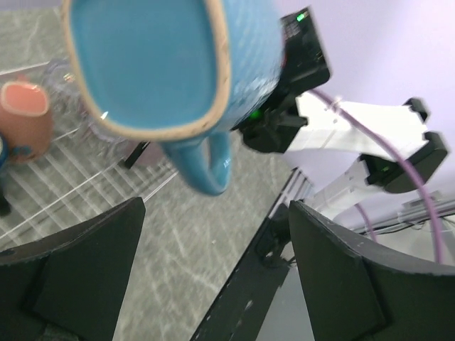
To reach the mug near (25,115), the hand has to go left.
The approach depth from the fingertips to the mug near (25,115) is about 0.18 meters.
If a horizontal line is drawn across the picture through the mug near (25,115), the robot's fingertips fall below it.
